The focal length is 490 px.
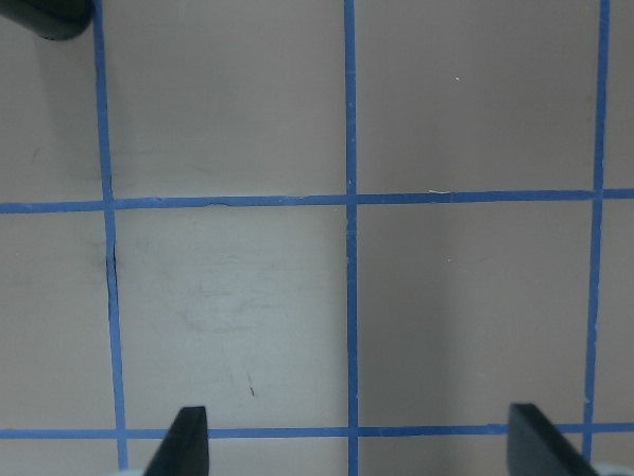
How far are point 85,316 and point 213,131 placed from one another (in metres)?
0.227

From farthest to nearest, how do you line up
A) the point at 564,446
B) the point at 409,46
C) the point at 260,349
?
the point at 260,349, the point at 409,46, the point at 564,446

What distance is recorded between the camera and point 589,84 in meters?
0.468

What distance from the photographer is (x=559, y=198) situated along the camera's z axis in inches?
18.84

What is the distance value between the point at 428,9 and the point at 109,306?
42.5cm

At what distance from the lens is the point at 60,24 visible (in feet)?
1.438

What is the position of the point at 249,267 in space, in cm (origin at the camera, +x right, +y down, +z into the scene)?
(-6.8, 2.9, 48.9)

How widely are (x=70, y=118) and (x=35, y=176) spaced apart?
0.222 feet

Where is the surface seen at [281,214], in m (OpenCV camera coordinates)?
(-0.035, -0.024, 0.484)

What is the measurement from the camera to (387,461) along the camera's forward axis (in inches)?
19.93

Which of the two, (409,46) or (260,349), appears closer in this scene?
(409,46)

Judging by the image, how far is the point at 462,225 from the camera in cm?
48.2

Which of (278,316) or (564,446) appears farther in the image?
(278,316)

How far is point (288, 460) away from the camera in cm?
50.8

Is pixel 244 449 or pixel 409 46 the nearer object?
pixel 409 46

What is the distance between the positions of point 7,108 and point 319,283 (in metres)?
0.349

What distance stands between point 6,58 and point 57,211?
15.5 cm

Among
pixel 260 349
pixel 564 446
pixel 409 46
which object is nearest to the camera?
pixel 564 446

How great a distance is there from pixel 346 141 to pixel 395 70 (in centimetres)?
8.2

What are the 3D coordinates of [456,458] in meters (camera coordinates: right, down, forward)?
(0.143, 0.227, 0.505)

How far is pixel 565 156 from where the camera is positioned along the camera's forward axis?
0.475 metres

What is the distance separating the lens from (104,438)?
20.00 inches

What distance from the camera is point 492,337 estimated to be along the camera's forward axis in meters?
0.492
